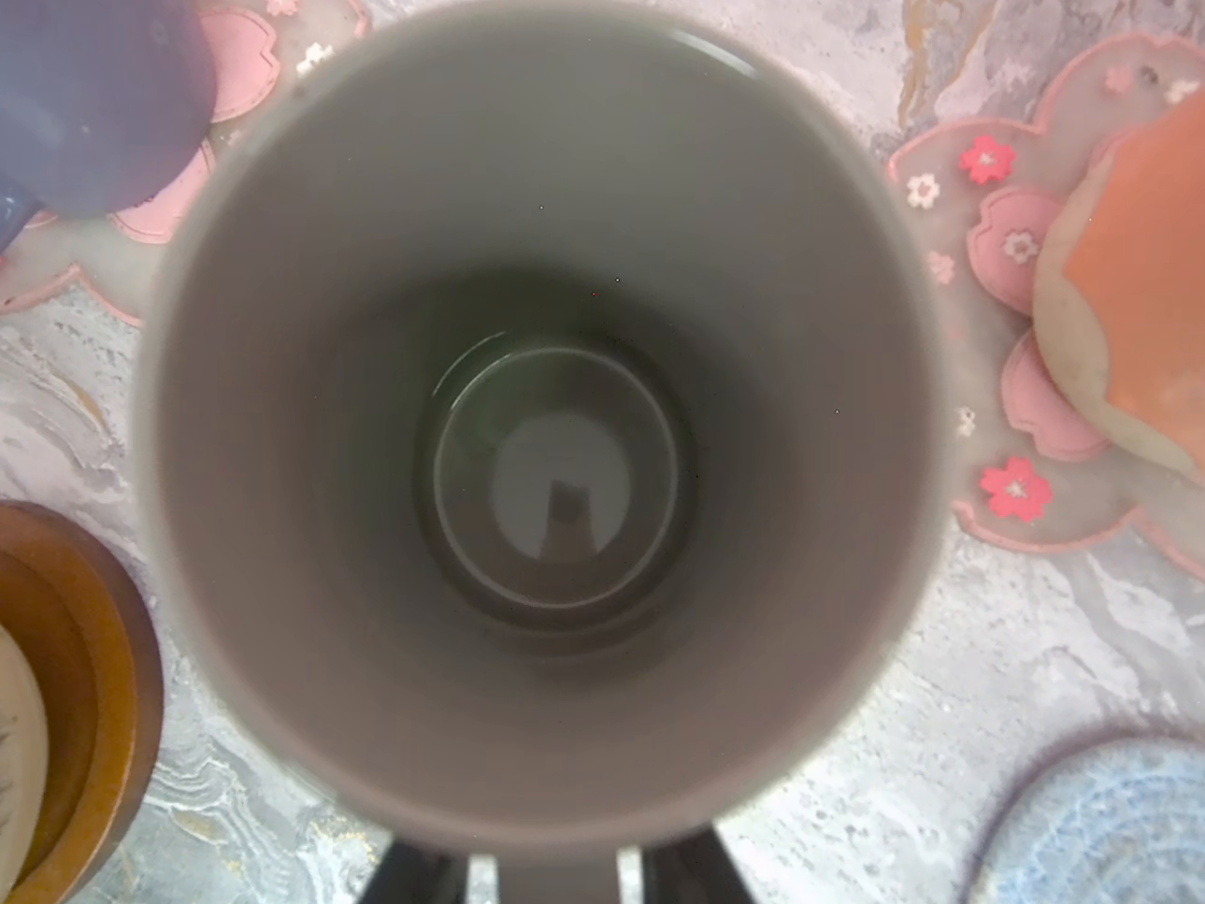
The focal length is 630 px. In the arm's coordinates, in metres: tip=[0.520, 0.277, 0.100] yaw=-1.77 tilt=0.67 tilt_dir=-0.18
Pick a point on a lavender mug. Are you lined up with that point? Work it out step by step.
Lavender mug: pixel (20, 40)
Going straight down, the gripper lands at: (553, 687)
Offset right in the image: about -0.112 m
Offset up in the image: about 0.129 m
Image right, in the arm's axes = (cos(yaw), sin(yaw)) = (cos(-1.77), sin(-1.77)) = (-0.198, -0.980)
Image up, in the arm's axes = (-sin(yaw), cos(yaw)) = (0.980, -0.198)
Move = offset right * image right + offset up * image up = -0.112 * (-0.198, -0.980) + 0.129 * (0.980, -0.198) = (0.149, 0.084) m
New position = tip + move = (0.520, 0.277) + (0.149, 0.084) = (0.669, 0.361) m
Length of the move = sqrt(0.149^2 + 0.084^2) = 0.171 m
Lined up (within 0.02 m)? 0.171 >= 0.02, so no
